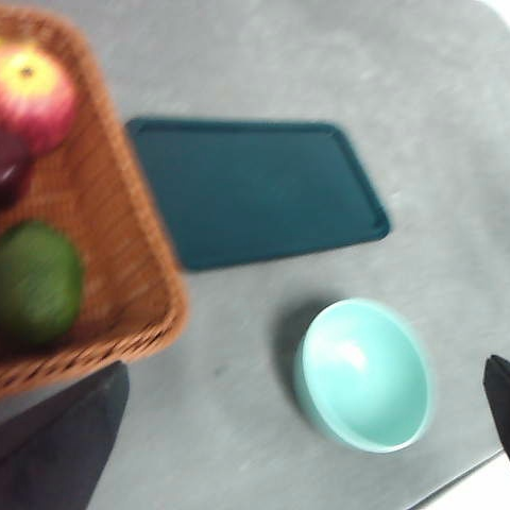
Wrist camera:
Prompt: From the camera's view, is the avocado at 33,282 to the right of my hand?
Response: No.

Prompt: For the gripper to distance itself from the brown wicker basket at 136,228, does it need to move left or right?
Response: Right.

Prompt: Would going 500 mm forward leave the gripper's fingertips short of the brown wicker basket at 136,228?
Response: No.

